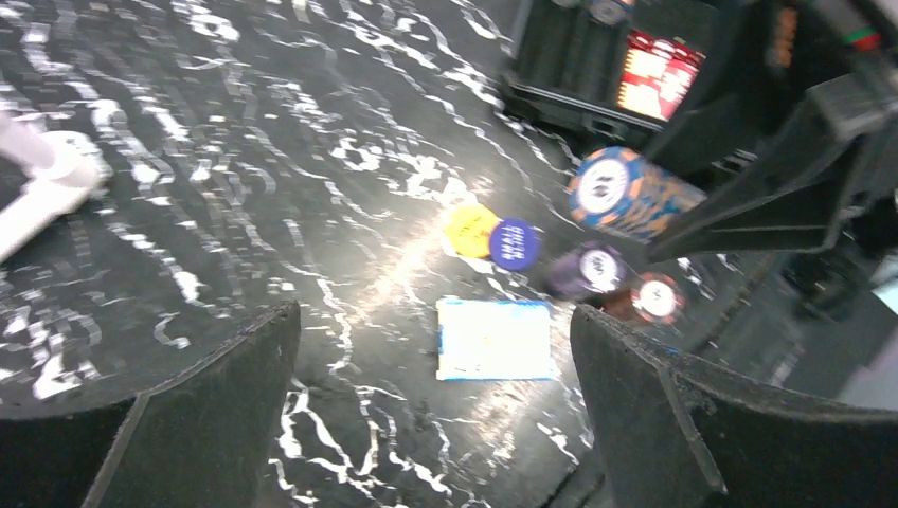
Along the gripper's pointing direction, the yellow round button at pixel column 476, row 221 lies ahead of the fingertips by 0.21 metres.
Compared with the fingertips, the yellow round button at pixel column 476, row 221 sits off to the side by 0.03 metres right.
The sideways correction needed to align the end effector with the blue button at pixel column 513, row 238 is 0.07 metres right.
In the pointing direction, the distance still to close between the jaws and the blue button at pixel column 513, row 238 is 0.20 metres.
